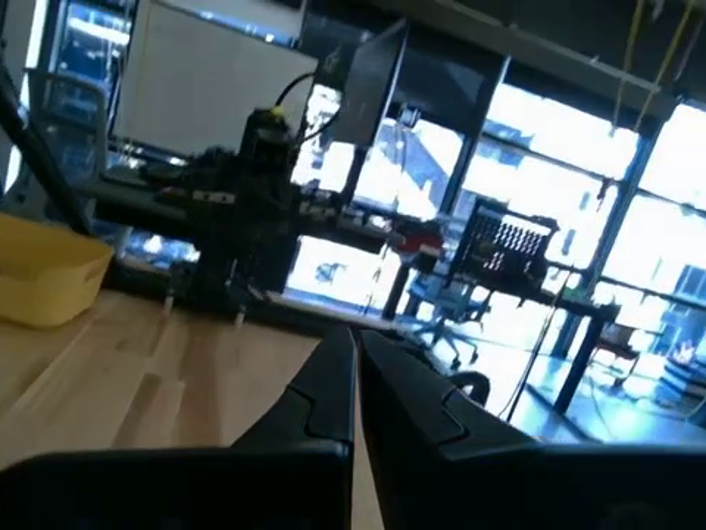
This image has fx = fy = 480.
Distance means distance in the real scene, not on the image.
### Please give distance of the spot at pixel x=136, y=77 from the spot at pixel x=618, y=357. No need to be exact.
distance from the spot at pixel x=136, y=77 to the spot at pixel x=618, y=357 is roughly 4.2 meters

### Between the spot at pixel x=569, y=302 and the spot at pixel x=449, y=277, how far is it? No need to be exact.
A straight line from the spot at pixel x=449, y=277 to the spot at pixel x=569, y=302 would be 0.7 meters long.

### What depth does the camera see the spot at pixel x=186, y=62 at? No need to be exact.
The image puts the spot at pixel x=186, y=62 at a depth of 2.8 meters.

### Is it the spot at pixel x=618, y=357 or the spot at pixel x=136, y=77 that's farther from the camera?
When the spot at pixel x=618, y=357 and the spot at pixel x=136, y=77 are compared by camera distance, the farther is the spot at pixel x=618, y=357.

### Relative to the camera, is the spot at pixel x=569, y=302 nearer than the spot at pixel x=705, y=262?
yes

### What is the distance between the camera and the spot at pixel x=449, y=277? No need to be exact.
In this image, the depth of the spot at pixel x=449, y=277 is roughly 2.5 meters.

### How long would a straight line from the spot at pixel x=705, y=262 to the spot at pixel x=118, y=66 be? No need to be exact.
Measured point to point, the spot at pixel x=705, y=262 and the spot at pixel x=118, y=66 are 5.2 meters apart.

